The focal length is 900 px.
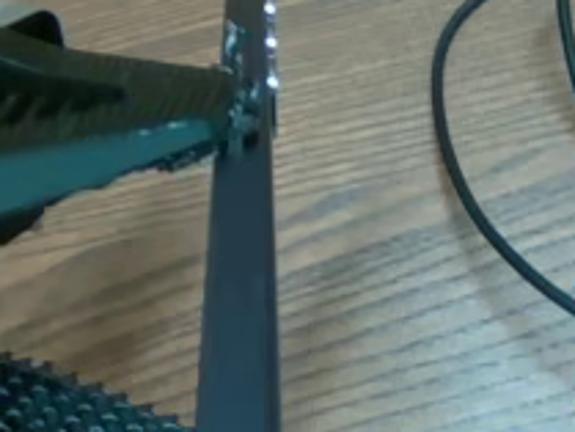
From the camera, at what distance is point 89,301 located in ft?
1.157

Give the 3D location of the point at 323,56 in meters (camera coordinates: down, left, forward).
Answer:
(-0.067, -0.015, 0.380)

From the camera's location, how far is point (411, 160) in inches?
13.81

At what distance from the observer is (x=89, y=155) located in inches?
4.46

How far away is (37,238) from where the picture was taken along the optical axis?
37.0cm

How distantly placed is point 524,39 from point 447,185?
7.2 cm

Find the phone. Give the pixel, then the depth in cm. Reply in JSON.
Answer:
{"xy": [229, 378], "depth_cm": 8.5}

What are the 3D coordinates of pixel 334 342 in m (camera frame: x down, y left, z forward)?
(0.046, -0.017, 0.326)

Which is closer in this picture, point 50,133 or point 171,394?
point 50,133

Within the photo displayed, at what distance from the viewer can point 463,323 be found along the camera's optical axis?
31.9cm

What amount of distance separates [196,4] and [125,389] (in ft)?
0.580

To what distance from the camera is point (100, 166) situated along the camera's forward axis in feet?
0.375

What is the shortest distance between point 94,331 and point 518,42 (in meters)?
0.205

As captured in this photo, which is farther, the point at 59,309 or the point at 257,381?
the point at 59,309

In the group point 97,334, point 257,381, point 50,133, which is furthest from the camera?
point 97,334

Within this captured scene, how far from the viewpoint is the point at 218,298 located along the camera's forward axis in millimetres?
94

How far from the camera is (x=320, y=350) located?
0.326 meters
